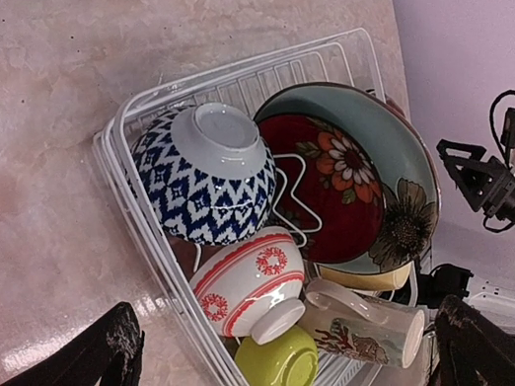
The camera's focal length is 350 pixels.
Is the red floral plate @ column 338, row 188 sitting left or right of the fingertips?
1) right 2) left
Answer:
1) right
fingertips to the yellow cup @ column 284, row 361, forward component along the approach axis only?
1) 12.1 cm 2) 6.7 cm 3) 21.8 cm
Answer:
1) 12.1 cm
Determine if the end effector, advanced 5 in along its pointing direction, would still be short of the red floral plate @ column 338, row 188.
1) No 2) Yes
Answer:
2) Yes
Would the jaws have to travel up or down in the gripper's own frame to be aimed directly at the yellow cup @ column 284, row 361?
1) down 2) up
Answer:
1) down
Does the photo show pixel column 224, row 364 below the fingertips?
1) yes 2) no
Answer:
1) yes
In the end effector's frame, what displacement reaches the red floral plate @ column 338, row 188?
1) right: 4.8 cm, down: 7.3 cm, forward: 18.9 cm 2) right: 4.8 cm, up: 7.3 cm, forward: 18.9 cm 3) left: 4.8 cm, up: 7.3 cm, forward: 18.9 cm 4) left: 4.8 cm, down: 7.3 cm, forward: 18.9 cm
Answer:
1) right: 4.8 cm, down: 7.3 cm, forward: 18.9 cm
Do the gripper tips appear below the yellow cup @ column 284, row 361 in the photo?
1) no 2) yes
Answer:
1) no
